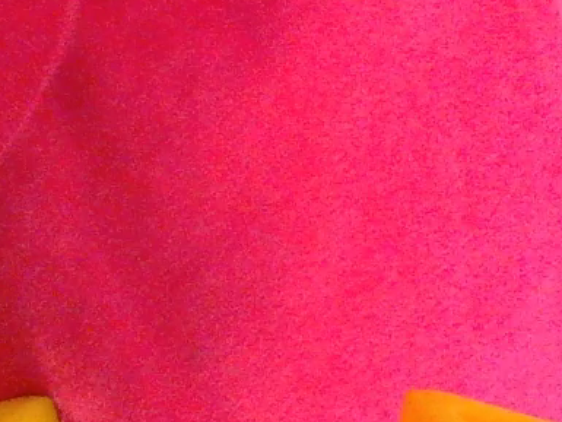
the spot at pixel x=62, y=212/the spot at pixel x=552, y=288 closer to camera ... The spot at pixel x=62, y=212.
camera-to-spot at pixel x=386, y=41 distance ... 10.1 cm.
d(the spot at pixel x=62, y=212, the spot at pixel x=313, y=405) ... 6.0 cm.
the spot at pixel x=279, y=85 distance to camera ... 9.4 cm.
